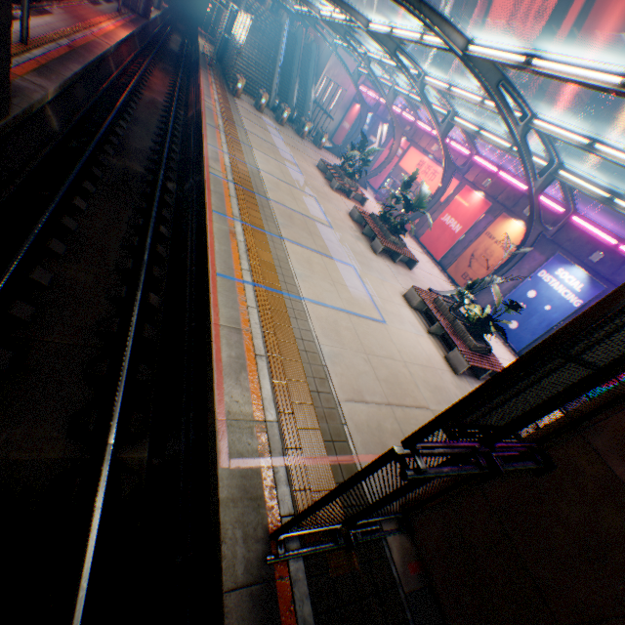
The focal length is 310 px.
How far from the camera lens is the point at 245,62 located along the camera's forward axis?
2880cm

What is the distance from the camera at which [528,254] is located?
52.0ft

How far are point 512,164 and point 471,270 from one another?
20.6 ft

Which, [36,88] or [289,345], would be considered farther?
[36,88]

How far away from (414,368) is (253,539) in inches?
254

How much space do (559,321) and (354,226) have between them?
10446mm

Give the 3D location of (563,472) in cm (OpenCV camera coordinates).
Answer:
(295, 187, 367)

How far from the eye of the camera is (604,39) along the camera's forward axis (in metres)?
19.5

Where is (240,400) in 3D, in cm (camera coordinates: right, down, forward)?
(-118, 145, 514)

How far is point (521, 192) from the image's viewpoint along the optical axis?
628 inches

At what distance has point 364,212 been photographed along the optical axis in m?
17.2

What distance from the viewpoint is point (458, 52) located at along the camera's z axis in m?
8.35

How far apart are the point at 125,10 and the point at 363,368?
35.3 m

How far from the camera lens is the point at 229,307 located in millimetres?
6637

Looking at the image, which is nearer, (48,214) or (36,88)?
(48,214)

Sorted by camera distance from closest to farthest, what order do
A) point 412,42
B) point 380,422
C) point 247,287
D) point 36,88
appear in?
point 380,422 < point 247,287 < point 36,88 < point 412,42

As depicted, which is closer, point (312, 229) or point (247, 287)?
point (247, 287)

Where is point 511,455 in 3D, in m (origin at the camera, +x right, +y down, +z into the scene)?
(2.17, 1.56, 3.41)

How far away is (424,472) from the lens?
8.46ft

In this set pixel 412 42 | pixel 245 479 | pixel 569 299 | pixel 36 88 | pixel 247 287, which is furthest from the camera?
pixel 569 299

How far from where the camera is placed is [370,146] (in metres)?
29.3

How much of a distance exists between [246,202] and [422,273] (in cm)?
1043

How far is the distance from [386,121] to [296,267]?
25.7 metres
